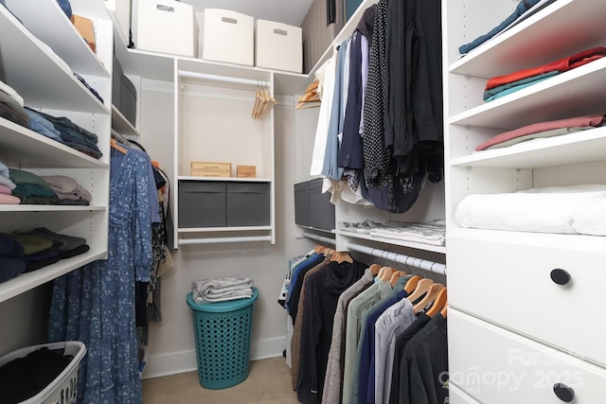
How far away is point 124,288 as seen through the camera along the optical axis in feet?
4.80

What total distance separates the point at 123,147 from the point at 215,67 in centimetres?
80

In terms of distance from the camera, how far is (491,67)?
2.95 ft

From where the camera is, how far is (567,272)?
56cm

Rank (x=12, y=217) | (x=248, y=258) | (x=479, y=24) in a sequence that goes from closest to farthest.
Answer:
(x=479, y=24) < (x=12, y=217) < (x=248, y=258)

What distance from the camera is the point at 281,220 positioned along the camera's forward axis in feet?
7.74

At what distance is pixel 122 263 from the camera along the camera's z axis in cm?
147

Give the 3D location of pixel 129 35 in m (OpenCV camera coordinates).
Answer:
(-1.06, -1.01, 1.75)

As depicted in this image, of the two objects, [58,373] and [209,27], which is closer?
[58,373]

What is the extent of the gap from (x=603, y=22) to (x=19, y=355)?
2.15 metres

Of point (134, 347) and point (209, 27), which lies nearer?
point (134, 347)

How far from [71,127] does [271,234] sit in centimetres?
125

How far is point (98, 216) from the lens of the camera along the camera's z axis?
1357 mm

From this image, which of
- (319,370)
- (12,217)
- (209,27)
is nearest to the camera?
(12,217)

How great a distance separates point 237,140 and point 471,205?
181cm

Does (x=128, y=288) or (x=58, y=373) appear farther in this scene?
(x=128, y=288)

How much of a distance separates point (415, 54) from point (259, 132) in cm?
151

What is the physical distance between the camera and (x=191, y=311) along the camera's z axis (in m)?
2.12

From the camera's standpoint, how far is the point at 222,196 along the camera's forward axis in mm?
1896

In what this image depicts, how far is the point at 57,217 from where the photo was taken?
1.32 m

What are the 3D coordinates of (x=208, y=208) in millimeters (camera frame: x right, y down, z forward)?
(-611, 43, 1870)

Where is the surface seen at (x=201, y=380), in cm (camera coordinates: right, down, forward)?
(-68, 119, 192)

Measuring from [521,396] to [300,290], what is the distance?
114 centimetres
